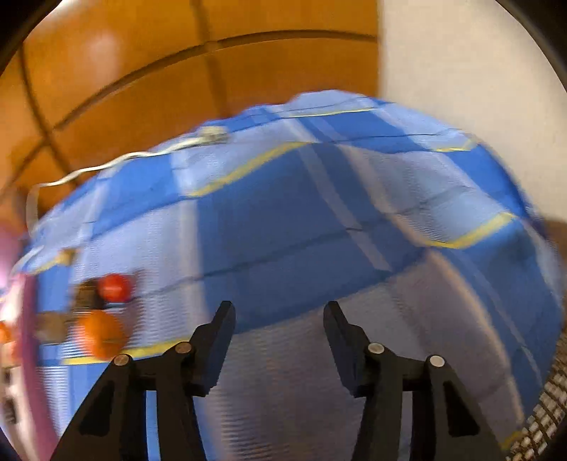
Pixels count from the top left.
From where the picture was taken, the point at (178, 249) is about 17.8 cm away.
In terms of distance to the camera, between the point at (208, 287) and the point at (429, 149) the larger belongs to the point at (429, 149).
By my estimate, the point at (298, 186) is 19.9 cm from the camera.
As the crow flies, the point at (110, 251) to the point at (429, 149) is 44.0 cm.
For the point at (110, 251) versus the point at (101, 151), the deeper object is the point at (101, 151).
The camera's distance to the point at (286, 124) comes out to 30.2 cm.
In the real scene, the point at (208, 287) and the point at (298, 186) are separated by 12.1 cm, point to point.
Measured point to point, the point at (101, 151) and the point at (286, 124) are 38.2 cm apart.
